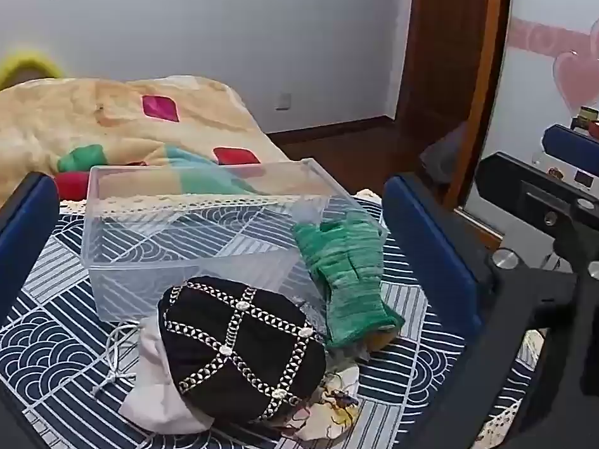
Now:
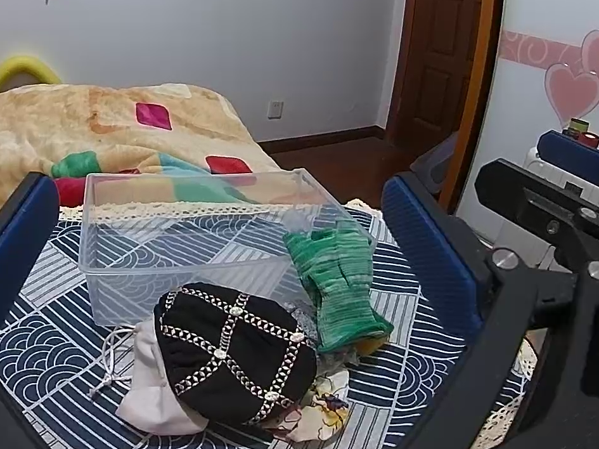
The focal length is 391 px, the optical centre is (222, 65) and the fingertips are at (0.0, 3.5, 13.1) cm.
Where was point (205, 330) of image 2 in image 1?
[210, 326]
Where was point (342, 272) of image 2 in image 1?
[352, 264]
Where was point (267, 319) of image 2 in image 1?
[275, 313]
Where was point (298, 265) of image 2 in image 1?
[306, 257]
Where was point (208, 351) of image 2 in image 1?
[213, 348]
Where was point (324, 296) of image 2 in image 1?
[334, 289]
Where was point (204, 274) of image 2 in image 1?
[211, 267]
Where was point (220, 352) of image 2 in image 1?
[226, 349]
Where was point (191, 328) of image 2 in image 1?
[195, 323]
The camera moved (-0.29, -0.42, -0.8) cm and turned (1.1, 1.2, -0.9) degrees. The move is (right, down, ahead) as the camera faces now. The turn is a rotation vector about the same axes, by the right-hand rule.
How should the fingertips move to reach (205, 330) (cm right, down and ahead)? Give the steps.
Same point in image 1: (210, 326)
Lens distortion: too large to triangulate
Depth ≈ 21.5 cm
Right of the camera ≈ -1.2 cm
Down from the camera ≈ 17.5 cm
Offset = (right, down, depth) - fingertips = (-1.2, 17.5, 21.5) - (0.0, 3.5, 13.1) = (-1.2, 14.0, 8.4) cm
Would closing now pinch that exact spot? no
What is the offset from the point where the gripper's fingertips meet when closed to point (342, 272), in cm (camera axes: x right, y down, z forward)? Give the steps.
Same point in image 1: (352, 264)
Lens distortion: too large to triangulate
Depth ≈ 26.1 cm
Right of the camera ≈ 9.3 cm
Down from the camera ≈ 16.0 cm
Offset = (right, down, depth) - fingertips = (9.3, 16.0, 26.1) - (0.0, 3.5, 13.1) = (9.3, 12.5, 13.0) cm
Would closing now pinch that exact spot? no
